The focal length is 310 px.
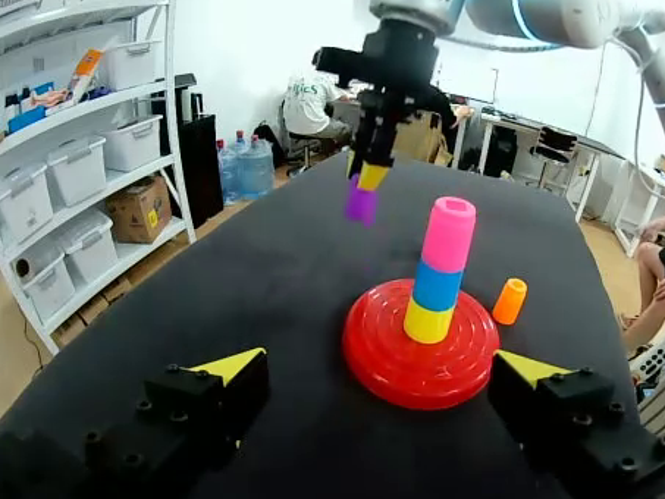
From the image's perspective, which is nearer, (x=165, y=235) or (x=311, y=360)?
(x=311, y=360)

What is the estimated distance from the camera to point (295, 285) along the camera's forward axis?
40.3 centimetres

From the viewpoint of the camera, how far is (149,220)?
145.3 cm

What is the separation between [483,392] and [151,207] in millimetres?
1703

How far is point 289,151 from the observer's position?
287.9 centimetres

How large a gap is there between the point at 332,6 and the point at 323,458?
12.431ft

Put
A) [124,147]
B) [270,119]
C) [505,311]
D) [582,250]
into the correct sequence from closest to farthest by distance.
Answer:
[505,311], [582,250], [124,147], [270,119]

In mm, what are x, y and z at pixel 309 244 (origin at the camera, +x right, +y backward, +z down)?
(-37, -484, -8)

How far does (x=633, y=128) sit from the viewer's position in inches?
67.90

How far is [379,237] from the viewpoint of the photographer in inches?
19.98

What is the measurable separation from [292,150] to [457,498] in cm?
295.9

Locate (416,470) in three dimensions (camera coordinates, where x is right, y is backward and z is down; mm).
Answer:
(61, -201, 183)

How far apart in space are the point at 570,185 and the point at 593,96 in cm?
98.9

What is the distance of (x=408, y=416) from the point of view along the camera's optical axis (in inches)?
9.72

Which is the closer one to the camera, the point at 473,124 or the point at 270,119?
the point at 473,124

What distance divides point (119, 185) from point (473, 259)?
1512 mm

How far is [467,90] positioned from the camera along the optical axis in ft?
8.503

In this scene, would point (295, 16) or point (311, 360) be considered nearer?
point (311, 360)

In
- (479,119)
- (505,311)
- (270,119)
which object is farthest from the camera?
(270,119)

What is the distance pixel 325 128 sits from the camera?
7.644ft

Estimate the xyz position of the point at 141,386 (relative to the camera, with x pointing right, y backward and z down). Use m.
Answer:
(-0.206, -0.257, 0.142)

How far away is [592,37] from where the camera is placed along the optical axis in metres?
0.165

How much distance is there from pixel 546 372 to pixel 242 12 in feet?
9.126
